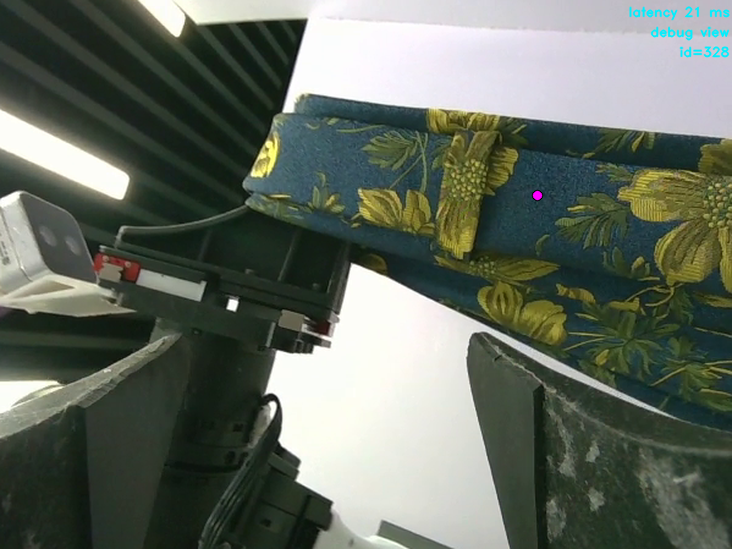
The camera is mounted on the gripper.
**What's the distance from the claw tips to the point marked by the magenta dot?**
~9.2 cm

